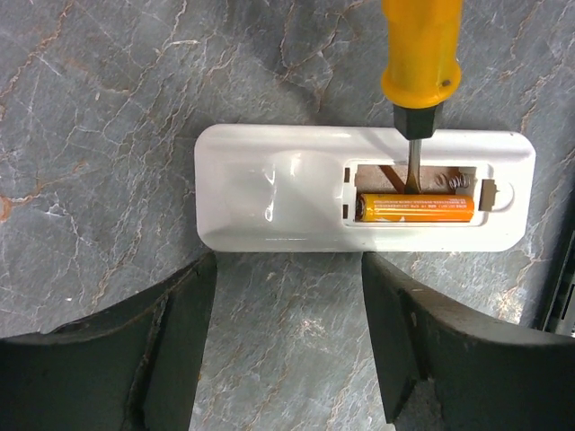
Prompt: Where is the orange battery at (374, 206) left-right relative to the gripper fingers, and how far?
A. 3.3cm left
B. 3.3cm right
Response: B

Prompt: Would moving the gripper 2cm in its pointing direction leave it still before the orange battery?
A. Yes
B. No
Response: B

